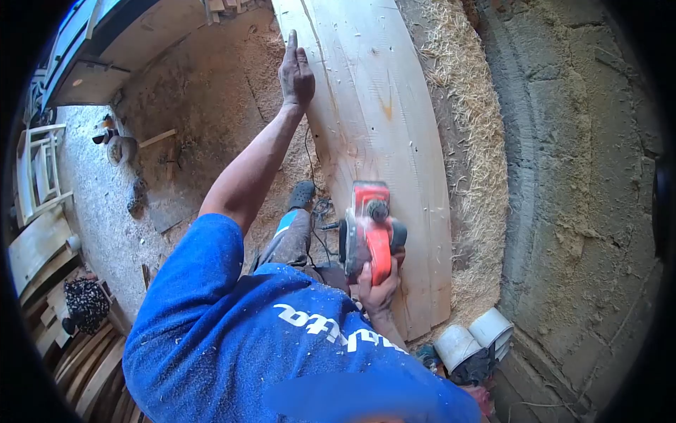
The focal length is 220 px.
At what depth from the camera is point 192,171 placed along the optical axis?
115.1 cm

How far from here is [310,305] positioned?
0.281 metres

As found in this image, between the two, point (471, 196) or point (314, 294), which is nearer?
point (314, 294)

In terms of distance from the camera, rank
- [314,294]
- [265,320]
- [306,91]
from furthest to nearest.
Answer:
1. [306,91]
2. [314,294]
3. [265,320]

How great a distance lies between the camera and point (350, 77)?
412 millimetres

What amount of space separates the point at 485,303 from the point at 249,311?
0.978m

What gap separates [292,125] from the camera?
373 mm

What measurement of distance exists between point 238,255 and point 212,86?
1251 mm

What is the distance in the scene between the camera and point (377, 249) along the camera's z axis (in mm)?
398

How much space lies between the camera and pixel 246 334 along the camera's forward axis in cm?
16.8

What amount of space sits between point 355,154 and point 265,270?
0.369 metres

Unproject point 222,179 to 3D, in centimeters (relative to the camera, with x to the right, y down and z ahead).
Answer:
(-16.9, -4.5, 28.2)

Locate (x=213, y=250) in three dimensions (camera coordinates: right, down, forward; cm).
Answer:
(-14.1, 4.5, 21.4)

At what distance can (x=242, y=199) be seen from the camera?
0.977 feet

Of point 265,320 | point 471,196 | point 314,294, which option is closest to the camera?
point 265,320

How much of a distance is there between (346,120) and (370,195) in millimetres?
172

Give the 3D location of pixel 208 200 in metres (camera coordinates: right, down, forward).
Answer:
(-0.181, -0.015, 0.264)

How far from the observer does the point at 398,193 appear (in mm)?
512

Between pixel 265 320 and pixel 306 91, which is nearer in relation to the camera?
pixel 265 320

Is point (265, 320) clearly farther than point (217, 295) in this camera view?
Yes

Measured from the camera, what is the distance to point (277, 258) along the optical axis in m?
0.609

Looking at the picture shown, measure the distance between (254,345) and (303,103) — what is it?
1.285 feet

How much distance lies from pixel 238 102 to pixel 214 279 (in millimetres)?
1219
